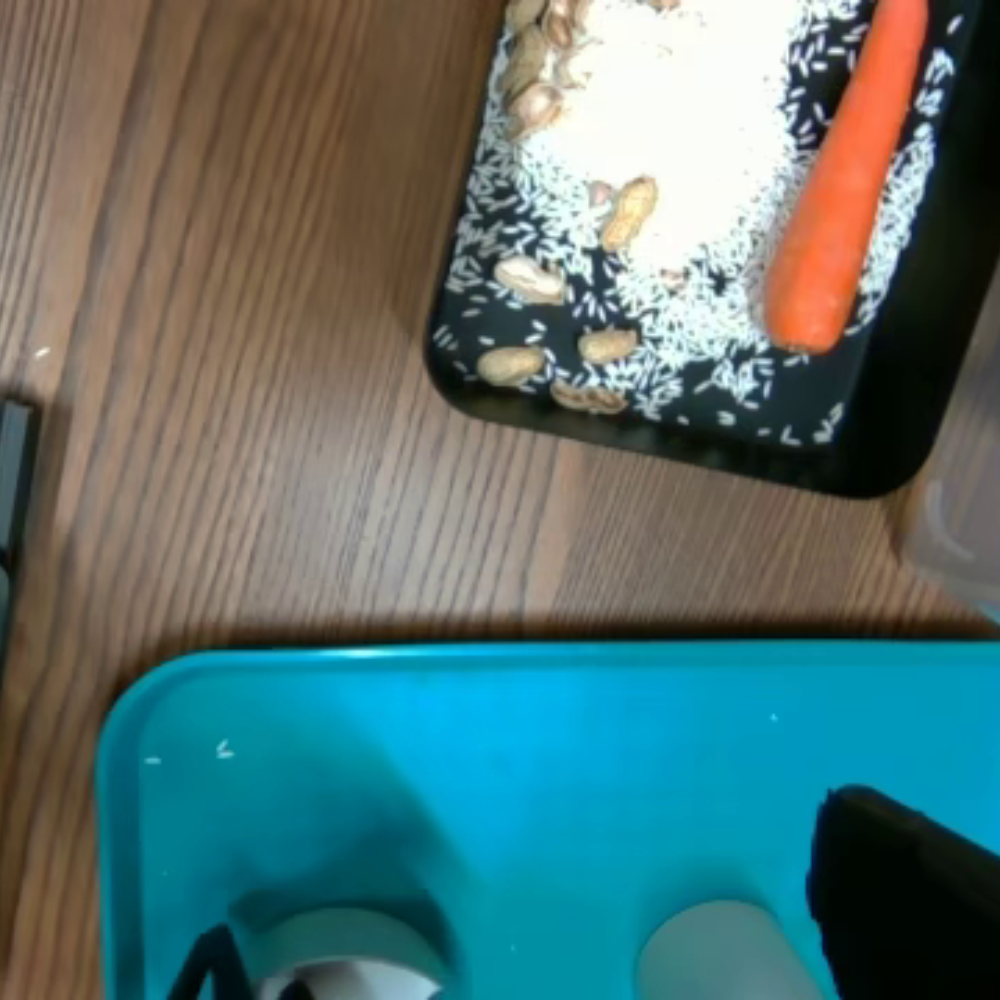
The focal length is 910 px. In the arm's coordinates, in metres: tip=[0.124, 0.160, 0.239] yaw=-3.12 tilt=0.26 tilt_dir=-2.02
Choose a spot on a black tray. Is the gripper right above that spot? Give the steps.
Black tray: pixel (873, 387)
Where the gripper would land: (304, 443)
Offset right in the picture ~ 0.217 m
Offset up in the picture ~ 0.022 m
Picture right, in the arm's axes = (cos(yaw), sin(yaw)) = (cos(-3.12), sin(-3.12)) = (-1.000, -0.022)
Picture up, in the arm's axes = (-sin(yaw), cos(yaw)) = (0.022, -1.000)
Move = offset right * picture right + offset up * picture up = 0.217 * (-1.000, -0.022) + 0.022 * (0.022, -1.000) = (-0.217, -0.027) m
New position = tip + move = (0.124, 0.160) + (-0.217, -0.027) = (-0.093, 0.133) m
Distance to move = sqrt((-0.217)**2 + (-0.027)**2) = 0.219 m
Lined up (within 0.02 m)? 0.219 >= 0.02, so no
